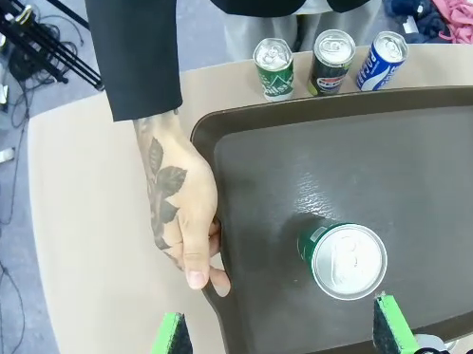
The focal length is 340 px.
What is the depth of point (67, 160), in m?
0.542
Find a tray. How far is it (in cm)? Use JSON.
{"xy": [409, 163], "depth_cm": 36.9}
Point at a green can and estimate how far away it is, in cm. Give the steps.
Position in the image: (273, 56)
Opposite edges: (257, 69), (293, 69)
Span in the image = 293 - 257 = 36 px
Physical span ≈ 4.7 cm
Distance from the camera = focal length * physical span / span in the image = 340 * 4.7 / 36 = 44.4 cm
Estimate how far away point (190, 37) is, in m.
1.491
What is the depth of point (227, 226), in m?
0.365
